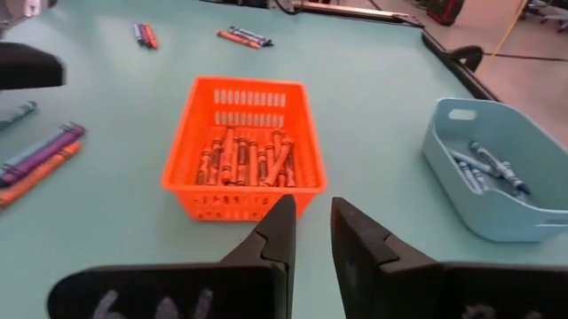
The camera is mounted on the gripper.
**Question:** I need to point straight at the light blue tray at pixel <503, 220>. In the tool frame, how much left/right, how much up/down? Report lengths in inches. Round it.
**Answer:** To line the gripper up with the light blue tray at pixel <503, 220> in its own frame, it should move 6 in to the right and 3 in down.

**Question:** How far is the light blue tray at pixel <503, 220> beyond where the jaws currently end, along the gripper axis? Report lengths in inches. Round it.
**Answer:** Close to 4 in.

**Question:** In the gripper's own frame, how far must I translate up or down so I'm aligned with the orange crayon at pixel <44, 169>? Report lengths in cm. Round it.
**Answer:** For the arm to point straight at the orange crayon at pixel <44, 169>, its up/down shift in the gripper's own frame is 4 cm down.

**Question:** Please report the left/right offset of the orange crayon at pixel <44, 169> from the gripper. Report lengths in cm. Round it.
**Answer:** Roughly 23 cm to the left for the orange crayon at pixel <44, 169>.

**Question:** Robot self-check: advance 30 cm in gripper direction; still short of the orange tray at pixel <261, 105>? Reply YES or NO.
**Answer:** NO.

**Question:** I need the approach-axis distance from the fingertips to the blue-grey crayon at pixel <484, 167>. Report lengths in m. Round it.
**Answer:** The blue-grey crayon at pixel <484, 167> is 0.20 m ahead.

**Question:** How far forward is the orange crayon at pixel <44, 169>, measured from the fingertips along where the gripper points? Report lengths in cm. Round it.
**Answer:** 14 cm in the pointing direction.

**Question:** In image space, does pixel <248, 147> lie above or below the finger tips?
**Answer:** In the picture, pixel <248, 147> is above the finger tips.

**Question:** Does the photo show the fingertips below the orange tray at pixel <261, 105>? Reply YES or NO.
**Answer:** YES.

